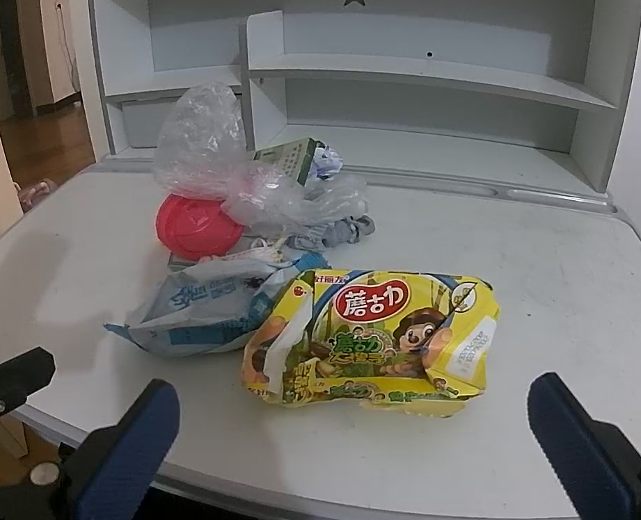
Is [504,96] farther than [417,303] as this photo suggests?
Yes

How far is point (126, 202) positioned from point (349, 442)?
40.3 cm

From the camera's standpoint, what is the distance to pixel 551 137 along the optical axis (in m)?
0.59

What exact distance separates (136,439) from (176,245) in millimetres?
295

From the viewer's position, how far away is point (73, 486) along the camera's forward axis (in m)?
0.06

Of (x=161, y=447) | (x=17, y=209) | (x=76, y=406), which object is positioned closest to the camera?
(x=161, y=447)

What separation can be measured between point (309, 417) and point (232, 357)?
73 mm

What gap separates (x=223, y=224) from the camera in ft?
1.16

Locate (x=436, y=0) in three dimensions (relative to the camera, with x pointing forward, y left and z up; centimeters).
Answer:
(52.4, -15.9, 37.8)

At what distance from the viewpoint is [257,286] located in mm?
287

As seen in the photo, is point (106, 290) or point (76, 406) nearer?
point (76, 406)

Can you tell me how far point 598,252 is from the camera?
0.37 m

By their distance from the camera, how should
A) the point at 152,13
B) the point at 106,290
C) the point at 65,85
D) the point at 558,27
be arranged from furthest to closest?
the point at 65,85 → the point at 152,13 → the point at 558,27 → the point at 106,290

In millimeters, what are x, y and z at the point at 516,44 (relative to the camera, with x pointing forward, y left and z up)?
(528, -281, 321)

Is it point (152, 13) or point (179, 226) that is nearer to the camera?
point (179, 226)

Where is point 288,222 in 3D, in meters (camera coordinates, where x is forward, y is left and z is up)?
(0.348, 0.026, 0.031)

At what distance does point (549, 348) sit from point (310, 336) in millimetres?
173

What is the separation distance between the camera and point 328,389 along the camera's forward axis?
9.69 inches

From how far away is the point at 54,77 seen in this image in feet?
11.54

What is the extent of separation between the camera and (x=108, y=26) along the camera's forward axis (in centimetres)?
53.2

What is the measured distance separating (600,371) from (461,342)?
0.370 feet

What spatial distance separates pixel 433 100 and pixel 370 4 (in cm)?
17.9

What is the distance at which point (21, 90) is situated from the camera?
3.57 metres
